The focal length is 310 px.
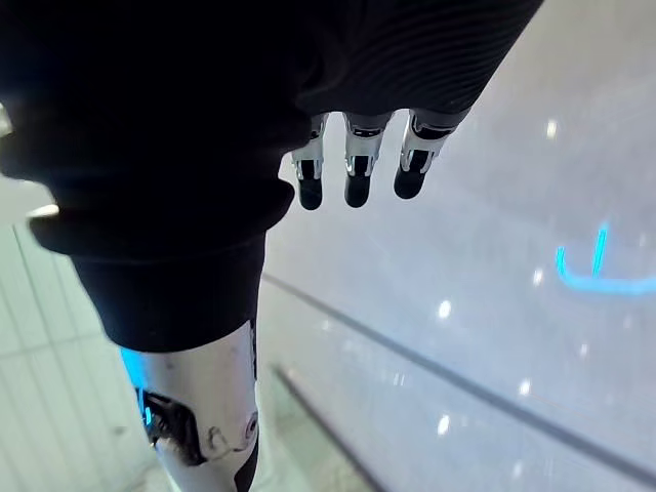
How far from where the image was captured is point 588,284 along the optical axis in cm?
15.3

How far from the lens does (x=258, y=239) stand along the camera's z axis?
59 mm

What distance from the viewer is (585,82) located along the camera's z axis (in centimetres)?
13.5

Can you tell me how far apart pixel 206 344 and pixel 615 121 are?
0.591ft

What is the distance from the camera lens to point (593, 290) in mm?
151

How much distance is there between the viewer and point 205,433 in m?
0.069

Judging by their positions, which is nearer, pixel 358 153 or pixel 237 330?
pixel 237 330

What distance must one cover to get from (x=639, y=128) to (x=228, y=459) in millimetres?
191

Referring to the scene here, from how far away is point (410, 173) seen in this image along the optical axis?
0.498ft

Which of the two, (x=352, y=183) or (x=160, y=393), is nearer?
(x=160, y=393)

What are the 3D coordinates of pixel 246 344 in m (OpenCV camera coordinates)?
(-0.017, 0.020, 0.070)

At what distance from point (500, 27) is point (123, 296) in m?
0.079

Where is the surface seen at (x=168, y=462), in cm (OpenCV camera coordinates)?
(-3.4, 4.6, 6.9)

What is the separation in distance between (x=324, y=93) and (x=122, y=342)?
0.061m

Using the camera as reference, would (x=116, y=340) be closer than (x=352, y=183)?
Yes

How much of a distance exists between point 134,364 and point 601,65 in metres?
0.199

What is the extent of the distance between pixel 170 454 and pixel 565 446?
21.5 centimetres

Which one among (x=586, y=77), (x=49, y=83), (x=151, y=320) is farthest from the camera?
(x=586, y=77)

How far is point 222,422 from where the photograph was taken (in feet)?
0.228

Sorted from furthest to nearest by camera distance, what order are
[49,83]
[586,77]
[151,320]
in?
1. [586,77]
2. [151,320]
3. [49,83]

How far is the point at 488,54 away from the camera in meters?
0.059

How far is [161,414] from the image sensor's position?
65 millimetres

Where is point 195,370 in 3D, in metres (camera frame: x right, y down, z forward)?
(-0.025, 0.023, 0.062)
